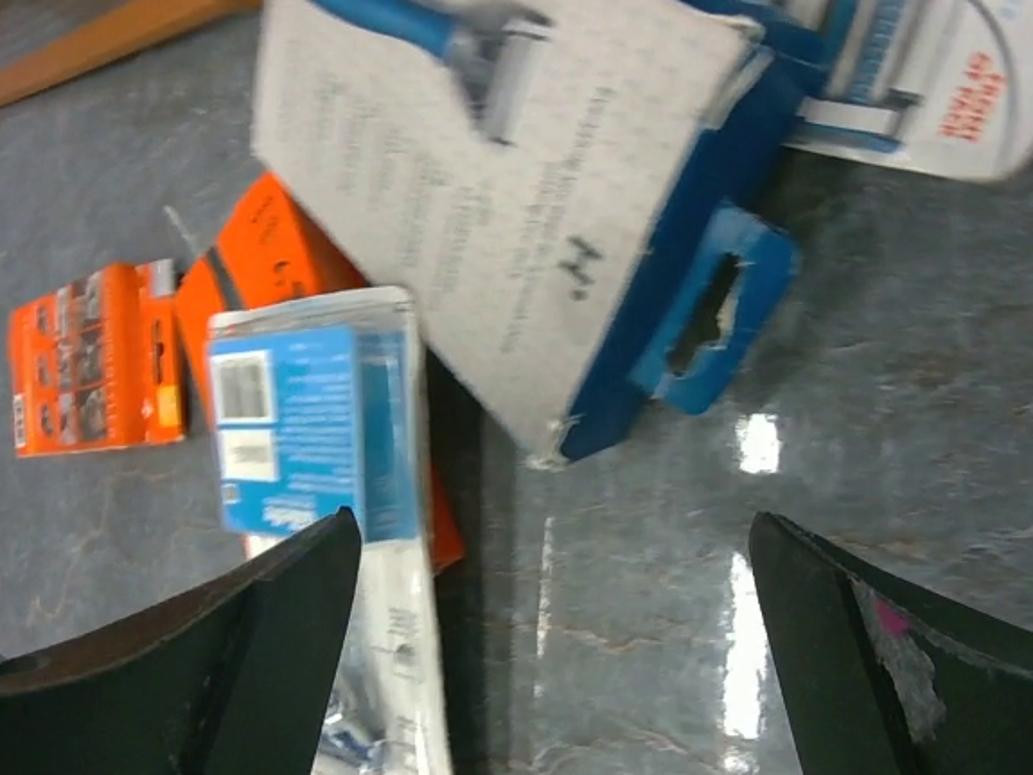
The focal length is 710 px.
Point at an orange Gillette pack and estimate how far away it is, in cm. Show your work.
Pixel: (92, 349)
Edge pixels: (88, 277), (101, 447)
Size in pixels = √((101 - 88)² + (447 - 277)²) = 170 px
Actual size ≈ 9.6 cm
Distance = focal length × actual size / size in pixels = 710 × 9.6 / 170 = 40.1 cm
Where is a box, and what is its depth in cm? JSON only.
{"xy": [536, 166], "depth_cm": 16.7}
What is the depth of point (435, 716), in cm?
23.6
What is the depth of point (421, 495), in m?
0.220
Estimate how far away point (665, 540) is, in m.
0.205
